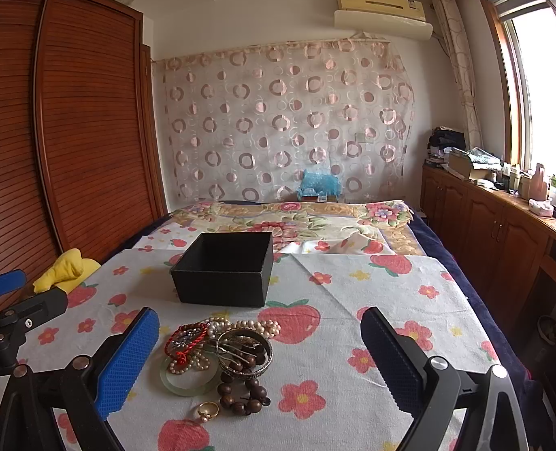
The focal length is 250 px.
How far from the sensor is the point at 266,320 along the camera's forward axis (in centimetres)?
29.6

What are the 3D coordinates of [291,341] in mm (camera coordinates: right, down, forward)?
(17, 132, 262)

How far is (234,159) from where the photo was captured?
2164 mm

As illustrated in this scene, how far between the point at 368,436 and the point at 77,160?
1.192 meters

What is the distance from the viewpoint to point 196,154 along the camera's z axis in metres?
2.175

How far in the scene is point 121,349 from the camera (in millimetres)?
68

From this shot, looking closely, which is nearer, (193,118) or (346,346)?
(346,346)

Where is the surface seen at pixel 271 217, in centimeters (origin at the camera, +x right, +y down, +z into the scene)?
(-3.9, -4.6, 141.0)

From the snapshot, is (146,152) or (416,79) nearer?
(146,152)

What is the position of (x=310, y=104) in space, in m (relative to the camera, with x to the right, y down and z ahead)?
(0.289, -1.023, 1.931)

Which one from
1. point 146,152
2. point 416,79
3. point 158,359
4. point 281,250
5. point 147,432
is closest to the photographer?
point 147,432

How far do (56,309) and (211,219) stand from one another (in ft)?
4.270

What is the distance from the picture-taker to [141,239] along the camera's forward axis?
1.002 metres

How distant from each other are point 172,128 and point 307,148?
126.6cm

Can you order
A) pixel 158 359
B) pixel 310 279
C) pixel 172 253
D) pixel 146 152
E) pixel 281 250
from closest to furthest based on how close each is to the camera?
1. pixel 158 359
2. pixel 310 279
3. pixel 172 253
4. pixel 281 250
5. pixel 146 152

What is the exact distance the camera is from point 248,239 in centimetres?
41.4

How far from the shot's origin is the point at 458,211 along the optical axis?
1.419 metres

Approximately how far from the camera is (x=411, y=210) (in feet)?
4.302

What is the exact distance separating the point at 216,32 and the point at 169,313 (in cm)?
243.5

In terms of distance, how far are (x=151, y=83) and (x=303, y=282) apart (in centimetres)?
246.8

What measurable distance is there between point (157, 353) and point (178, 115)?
2301 millimetres

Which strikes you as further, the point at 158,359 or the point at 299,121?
the point at 299,121

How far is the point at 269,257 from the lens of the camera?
0.368m
